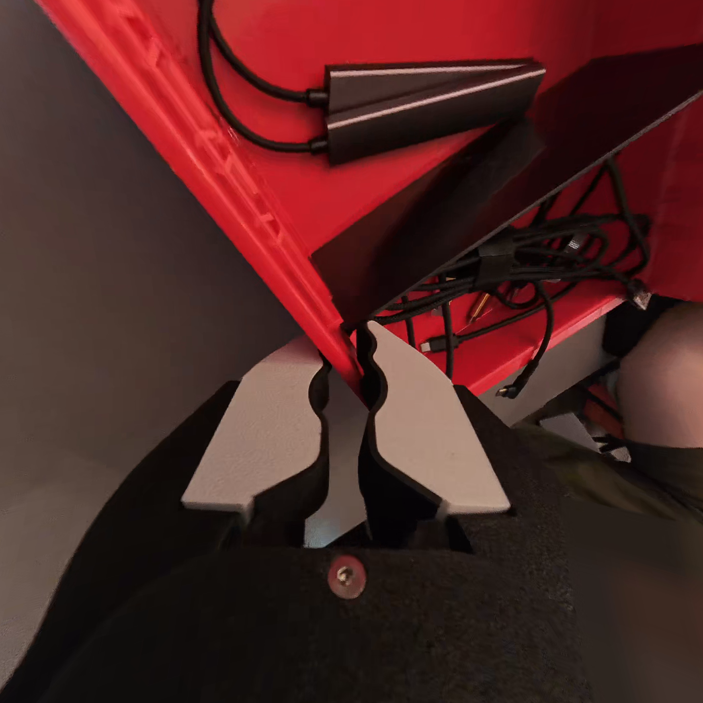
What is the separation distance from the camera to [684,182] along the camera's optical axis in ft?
0.558

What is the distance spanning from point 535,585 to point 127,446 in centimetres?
24.2

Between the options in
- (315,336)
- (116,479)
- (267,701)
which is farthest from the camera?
(116,479)

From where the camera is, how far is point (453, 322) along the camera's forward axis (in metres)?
0.248

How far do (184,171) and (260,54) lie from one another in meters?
0.101

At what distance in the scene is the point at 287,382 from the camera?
0.309 ft

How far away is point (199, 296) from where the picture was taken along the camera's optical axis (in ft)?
0.576

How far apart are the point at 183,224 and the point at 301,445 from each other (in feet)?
0.435

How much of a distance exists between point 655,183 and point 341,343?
0.206 m

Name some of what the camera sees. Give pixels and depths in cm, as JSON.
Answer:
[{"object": "black divider", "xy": [466, 223], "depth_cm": 13.4}, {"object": "red bin", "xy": [382, 27], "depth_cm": 13.6}]

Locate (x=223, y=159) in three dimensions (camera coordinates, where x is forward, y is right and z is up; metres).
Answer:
(0.082, -0.033, 0.049)

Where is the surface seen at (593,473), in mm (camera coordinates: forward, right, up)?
(431, 320, -161)

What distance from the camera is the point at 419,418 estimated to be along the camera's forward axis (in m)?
0.083

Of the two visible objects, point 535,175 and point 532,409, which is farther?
point 532,409

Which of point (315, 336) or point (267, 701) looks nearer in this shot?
point (267, 701)

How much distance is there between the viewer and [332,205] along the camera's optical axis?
0.558 feet

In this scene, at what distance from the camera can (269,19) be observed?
12.3 cm

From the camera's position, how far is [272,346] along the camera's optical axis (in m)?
0.212
